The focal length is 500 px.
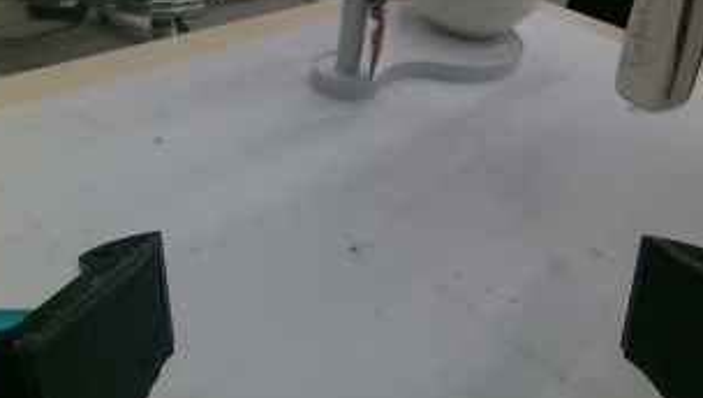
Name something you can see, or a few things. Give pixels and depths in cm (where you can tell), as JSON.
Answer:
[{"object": "fob", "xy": [667, 26]}, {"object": "thin post", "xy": [354, 15], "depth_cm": 38.1}]

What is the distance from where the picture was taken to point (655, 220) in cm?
33.4

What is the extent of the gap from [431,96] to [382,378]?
0.903ft

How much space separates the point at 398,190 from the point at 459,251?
59 millimetres

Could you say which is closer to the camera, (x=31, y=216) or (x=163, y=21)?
(x=31, y=216)

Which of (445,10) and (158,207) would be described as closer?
(158,207)

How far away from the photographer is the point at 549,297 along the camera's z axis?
268 mm

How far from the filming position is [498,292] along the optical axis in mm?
265

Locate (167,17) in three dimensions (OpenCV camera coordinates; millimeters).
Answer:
(-393, -386, 1088)

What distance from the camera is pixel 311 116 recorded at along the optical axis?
1.246 ft

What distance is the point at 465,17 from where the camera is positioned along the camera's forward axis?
472mm

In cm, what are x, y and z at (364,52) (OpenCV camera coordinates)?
(1.1, -12.3, 43.1)

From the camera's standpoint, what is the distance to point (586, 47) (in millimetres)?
572

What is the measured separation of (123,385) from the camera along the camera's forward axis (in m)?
0.07

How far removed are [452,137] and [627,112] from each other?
19.1 centimetres

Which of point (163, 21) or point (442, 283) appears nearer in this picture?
point (442, 283)

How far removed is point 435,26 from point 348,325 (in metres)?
0.36

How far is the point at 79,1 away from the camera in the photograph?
1.94m
